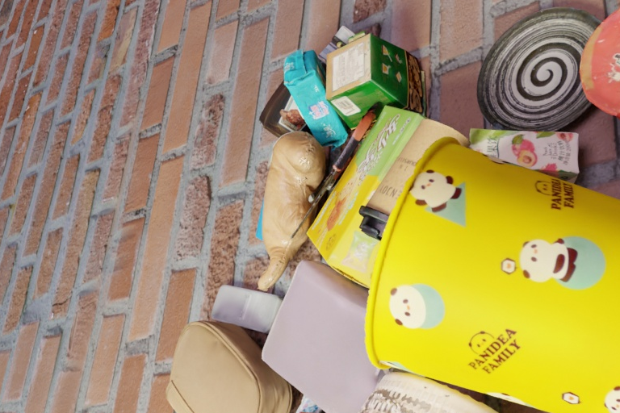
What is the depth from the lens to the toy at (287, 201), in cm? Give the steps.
Opposite edges: (304, 131), (266, 291)
Actual span across the line of sight ≈ 23.1 cm
Apparent span = √((304 - 266)² + (291 - 131)²) = 164 px
Focal length ≈ 740 px
Depth = focal length · actual span / apparent span = 740 · 23.1 / 164 = 104.2 cm
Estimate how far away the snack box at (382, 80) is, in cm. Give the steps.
Opposite edges: (325, 80), (424, 81)
Actual span across the line of sight ≈ 13.7 cm
Apparent span = √((424 - 325)² + (81 - 80)²) = 99 px
Depth = focal length · actual span / apparent span = 740 · 13.7 / 99 = 102.4 cm
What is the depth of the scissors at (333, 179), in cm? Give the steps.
Opposite edges: (377, 107), (291, 237)
Actual span across the line of sight ≈ 20.5 cm
Apparent span = √((377 - 291)² + (237 - 107)²) = 156 px
Depth = focal length · actual span / apparent span = 740 · 20.5 / 156 = 97.2 cm
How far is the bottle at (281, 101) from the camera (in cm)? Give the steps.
Opposite edges: (340, 27), (286, 132)
Actual span across the line of sight ≈ 18.1 cm
Apparent span = √((340 - 286)² + (132 - 27)²) = 118 px
Depth = focal length · actual span / apparent span = 740 · 18.1 / 118 = 113.5 cm
